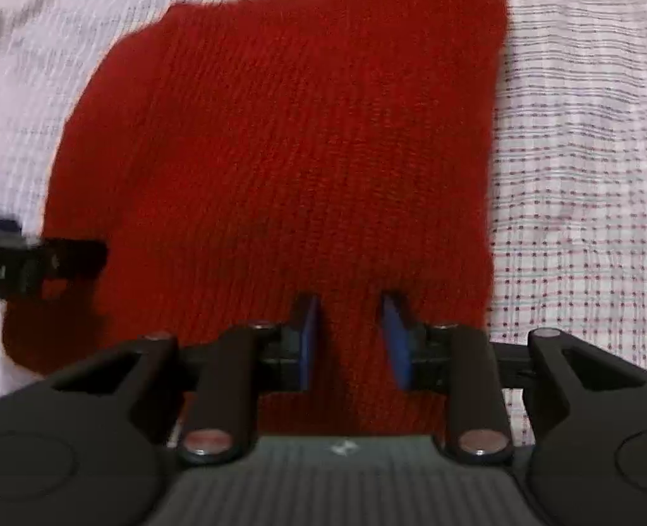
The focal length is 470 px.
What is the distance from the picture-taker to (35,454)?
53 millimetres

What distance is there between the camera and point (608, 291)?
179 mm

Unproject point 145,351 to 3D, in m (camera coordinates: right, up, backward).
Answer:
(-0.035, -0.018, -0.087)

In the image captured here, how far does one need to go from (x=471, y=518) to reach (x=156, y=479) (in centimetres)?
3.8

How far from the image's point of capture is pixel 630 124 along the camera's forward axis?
0.192 meters

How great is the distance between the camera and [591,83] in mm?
202

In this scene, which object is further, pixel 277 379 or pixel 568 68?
pixel 568 68

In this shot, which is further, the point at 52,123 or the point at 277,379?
the point at 52,123

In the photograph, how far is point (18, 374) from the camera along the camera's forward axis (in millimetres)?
253

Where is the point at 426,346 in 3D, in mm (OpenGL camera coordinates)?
(22, -18, -100)

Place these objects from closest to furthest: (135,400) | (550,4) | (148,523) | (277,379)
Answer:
(148,523) < (135,400) < (277,379) < (550,4)

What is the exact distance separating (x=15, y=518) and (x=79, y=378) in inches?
1.42

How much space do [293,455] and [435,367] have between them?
46 millimetres

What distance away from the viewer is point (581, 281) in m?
0.184

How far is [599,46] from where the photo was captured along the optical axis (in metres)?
0.206

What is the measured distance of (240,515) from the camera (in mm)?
48

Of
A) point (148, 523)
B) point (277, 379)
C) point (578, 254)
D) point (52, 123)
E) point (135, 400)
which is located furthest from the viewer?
point (52, 123)

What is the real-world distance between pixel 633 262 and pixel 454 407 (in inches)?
6.40

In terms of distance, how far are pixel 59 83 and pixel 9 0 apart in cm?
19.8

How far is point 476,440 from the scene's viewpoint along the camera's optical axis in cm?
6.0

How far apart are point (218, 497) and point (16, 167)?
0.345 meters

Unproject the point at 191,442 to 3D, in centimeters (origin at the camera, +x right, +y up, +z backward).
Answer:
(-1.9, -2.6, -6.1)

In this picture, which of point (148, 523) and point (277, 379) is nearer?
point (148, 523)
